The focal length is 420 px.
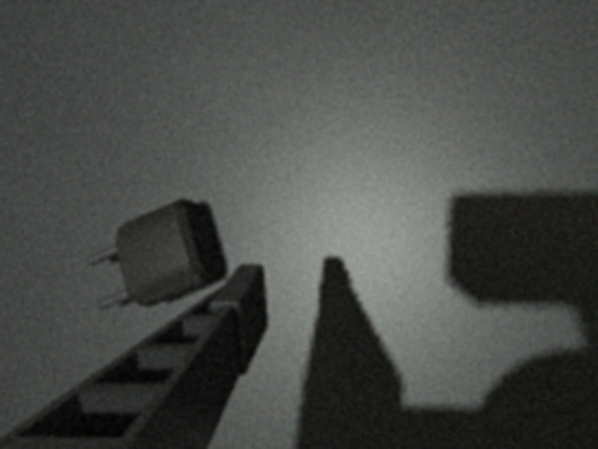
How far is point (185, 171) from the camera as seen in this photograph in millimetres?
207

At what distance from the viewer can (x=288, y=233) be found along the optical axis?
19.0 cm

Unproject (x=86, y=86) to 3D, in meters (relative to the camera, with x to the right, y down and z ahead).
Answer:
(-0.103, -0.071, 0.226)

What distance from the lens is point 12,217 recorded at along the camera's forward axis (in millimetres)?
232

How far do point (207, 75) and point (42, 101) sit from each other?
0.087 m

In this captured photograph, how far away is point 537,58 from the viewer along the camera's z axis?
15.9 cm

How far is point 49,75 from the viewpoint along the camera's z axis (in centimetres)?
23.4

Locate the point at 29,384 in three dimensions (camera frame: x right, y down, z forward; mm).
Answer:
(-110, 64, 222)

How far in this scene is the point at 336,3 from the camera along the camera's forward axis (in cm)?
18.9

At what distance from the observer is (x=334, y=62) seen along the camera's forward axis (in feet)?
0.615

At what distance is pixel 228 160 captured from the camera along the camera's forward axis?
7.89 inches

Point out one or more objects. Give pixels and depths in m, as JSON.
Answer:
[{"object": "plug", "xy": [163, 255], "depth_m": 0.182}]
